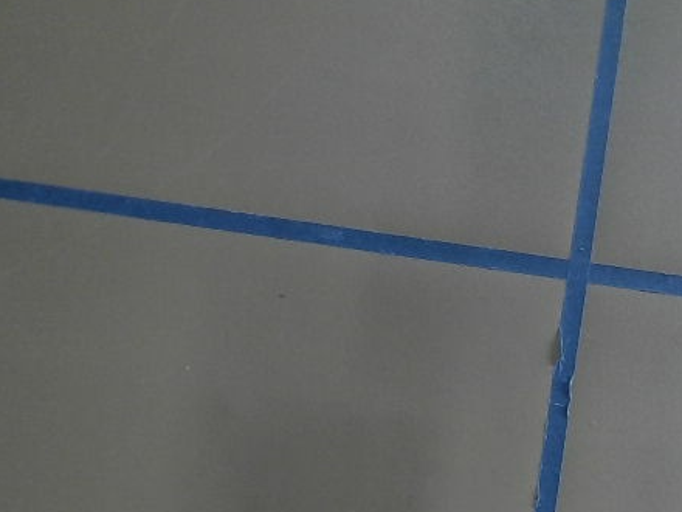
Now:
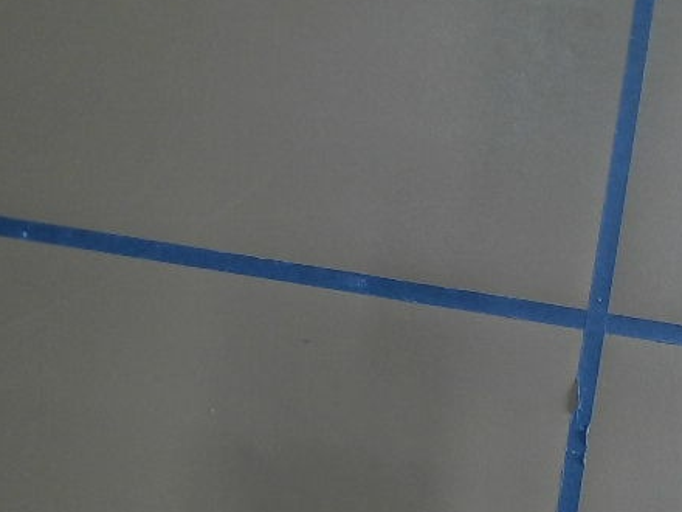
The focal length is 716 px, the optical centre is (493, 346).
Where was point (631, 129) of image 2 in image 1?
[612, 73]
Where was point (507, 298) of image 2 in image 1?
[487, 249]
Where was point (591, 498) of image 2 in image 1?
[575, 451]
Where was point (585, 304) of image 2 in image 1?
[566, 254]
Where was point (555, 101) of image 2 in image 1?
[533, 46]
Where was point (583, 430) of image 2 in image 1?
[567, 382]
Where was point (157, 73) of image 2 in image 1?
[123, 23]
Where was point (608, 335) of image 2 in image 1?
[591, 285]
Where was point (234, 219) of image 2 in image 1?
[206, 172]
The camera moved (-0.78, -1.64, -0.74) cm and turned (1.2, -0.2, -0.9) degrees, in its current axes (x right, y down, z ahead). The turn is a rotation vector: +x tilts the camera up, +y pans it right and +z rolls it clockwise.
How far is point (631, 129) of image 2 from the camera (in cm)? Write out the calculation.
In image 1: (612, 73)
Lens distortion: small
With the camera's turn undone = (612, 73) rotated by (-1.2, 0.2, 0.9) degrees = (618, 92)
Shift in y = 92 - 129 = -37 px
Pixels from centre = 92 - 346 = -254 px
Depth = (focal length * move down - pixels from centre * move ahead) / shift = (716 * (-1.64) - (-254) * (-0.74)) / (-37) = (-1174.24 - 187.96) / (-37) = -1362.2 / (-37) = 36.8 cm
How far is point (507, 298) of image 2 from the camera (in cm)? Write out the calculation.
In image 1: (487, 249)
Lens distortion: small
With the camera's turn undone = (487, 249) rotated by (-1.2, 0.2, 0.9) degrees = (491, 264)
Shift in y = 264 - 298 = -34 px
Pixels from centre = 264 - 346 = -82 px
Depth = (focal length * move down - pixels from centre * move ahead) / shift = (716 * (-1.64) - (-82) * (-0.74)) / (-34) = (-1174.24 - 60.68) / (-34) = -1234.92 / (-34) = 36.3 cm
